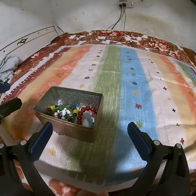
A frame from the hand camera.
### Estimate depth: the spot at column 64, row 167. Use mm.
~147 millimetres.

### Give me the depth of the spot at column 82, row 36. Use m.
~0.865 metres.

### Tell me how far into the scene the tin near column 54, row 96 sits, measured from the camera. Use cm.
~24.0 centimetres.

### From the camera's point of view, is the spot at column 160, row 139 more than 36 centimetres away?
No.

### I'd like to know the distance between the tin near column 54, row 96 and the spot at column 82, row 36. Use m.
~0.931 metres.

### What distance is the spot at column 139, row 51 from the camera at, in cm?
~58.9 centimetres.

